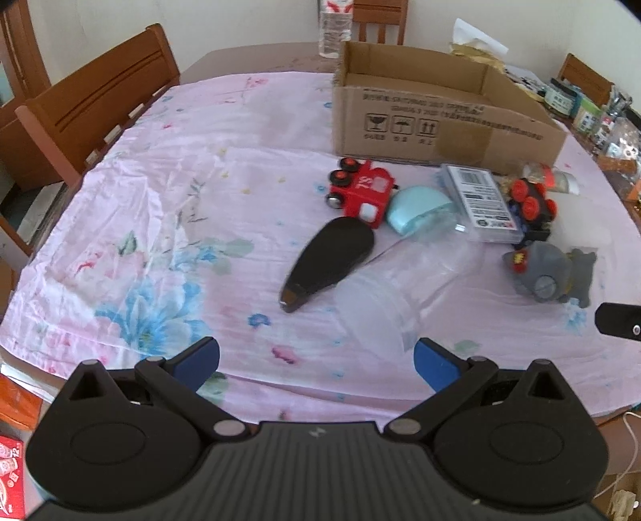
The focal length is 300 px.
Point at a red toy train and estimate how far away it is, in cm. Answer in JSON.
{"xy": [362, 192], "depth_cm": 21.0}
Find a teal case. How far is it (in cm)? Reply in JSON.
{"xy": [419, 211], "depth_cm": 20.9}
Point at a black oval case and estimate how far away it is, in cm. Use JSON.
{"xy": [329, 263], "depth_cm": 19.1}
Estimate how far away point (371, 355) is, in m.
0.170
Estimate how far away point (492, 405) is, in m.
0.061
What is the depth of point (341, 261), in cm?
19.2
